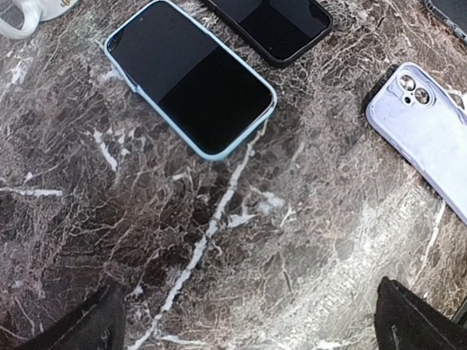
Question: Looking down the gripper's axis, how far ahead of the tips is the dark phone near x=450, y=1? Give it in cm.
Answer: 24.1

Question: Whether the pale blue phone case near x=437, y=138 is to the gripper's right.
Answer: yes

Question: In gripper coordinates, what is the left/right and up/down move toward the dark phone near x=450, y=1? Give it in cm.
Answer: right by 22.3 and up by 12.1

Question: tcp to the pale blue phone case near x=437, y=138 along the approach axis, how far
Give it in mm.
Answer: 152

